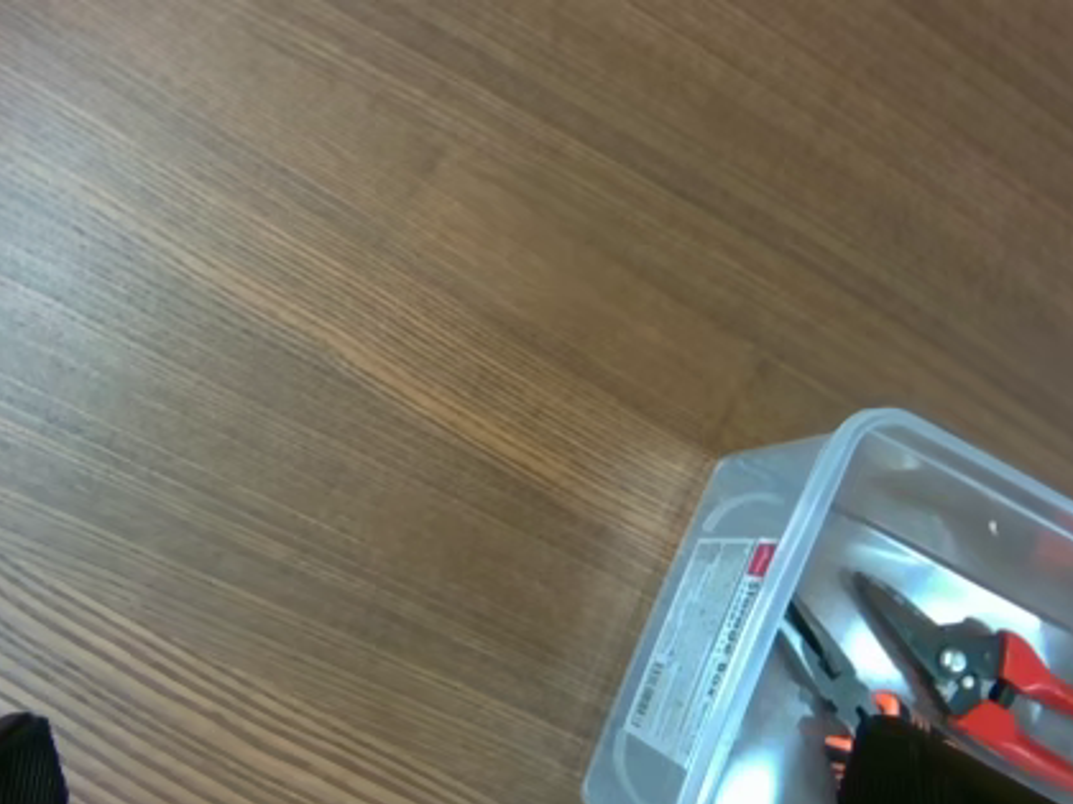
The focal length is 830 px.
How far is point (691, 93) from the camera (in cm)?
36.6
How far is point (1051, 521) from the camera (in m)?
0.279
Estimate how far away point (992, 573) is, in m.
0.377
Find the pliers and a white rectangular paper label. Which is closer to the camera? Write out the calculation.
Pliers: at (982, 667), depth ~ 36.7 cm
White rectangular paper label: at (726, 570), depth ~ 29.9 cm
Comparison: 29.9 < 36.7
Closer: white rectangular paper label
